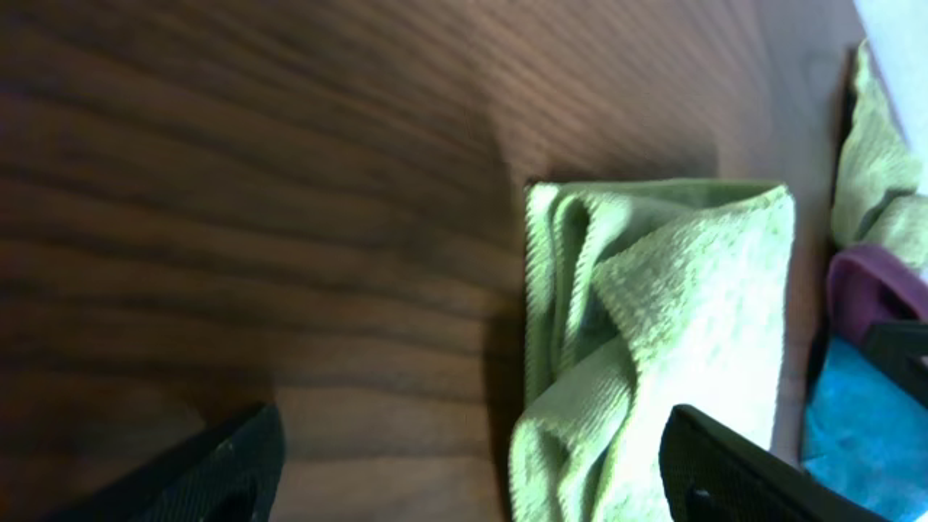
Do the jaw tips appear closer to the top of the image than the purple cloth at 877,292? no
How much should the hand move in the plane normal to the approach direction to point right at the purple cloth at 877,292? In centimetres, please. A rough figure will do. 33 centimetres to the right, 12 centimetres down
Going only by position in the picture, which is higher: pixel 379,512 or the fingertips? the fingertips
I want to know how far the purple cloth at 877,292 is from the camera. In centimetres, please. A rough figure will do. around 38 centimetres
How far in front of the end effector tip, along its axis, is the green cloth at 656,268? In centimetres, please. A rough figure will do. around 5 centimetres
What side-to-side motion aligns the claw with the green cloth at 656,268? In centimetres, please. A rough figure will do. 5 centimetres to the right
